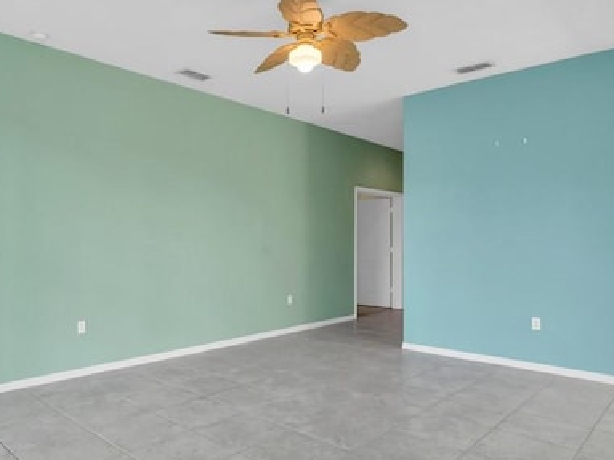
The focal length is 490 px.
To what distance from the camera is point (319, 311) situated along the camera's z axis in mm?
6982

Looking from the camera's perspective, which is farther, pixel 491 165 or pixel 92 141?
pixel 491 165

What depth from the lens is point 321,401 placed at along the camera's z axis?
3701 mm

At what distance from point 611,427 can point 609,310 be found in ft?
4.40

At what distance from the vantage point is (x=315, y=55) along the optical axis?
3016mm

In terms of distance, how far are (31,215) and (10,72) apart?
3.80 ft

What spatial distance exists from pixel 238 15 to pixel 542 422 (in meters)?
3.53

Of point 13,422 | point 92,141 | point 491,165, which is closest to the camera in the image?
point 13,422

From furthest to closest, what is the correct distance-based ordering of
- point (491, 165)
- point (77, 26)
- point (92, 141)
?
point (491, 165) > point (92, 141) > point (77, 26)

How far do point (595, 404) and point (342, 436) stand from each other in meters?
2.08

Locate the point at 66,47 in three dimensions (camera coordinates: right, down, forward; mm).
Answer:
(-2055, -1556, 4015)

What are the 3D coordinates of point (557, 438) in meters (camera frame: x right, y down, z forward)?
(1.54, 1.30, 3.16)

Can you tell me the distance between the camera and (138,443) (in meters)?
2.82

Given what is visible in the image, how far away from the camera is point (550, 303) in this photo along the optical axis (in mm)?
4717

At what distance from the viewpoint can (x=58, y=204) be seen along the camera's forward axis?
159 inches

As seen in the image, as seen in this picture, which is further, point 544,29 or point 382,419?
point 544,29

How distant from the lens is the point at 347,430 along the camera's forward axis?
3141 millimetres

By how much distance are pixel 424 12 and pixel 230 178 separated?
2.84 metres

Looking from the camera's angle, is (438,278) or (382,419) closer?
(382,419)

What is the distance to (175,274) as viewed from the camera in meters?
5.03

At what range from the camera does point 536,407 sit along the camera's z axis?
12.2 feet

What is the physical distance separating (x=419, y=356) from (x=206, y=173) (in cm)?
303

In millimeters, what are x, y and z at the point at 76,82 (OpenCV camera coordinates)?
(-2057, -1309, 4183)
